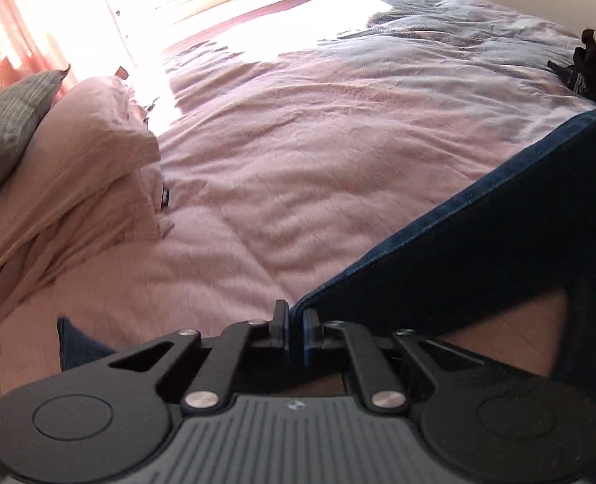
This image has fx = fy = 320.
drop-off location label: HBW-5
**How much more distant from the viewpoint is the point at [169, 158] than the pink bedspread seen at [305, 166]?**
It's 11.5 centimetres farther away.

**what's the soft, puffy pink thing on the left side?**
a pillow

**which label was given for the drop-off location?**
the drop-off location label is HBW-5.

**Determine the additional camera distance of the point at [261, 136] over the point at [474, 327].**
Looks like 25.0 centimetres.

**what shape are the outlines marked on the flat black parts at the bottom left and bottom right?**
they're round, like circles or ovals.

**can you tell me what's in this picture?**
a black gripper is over a bed with rumpled pink bedding, with dark blue fabric between its jaws and pillows off to the left.

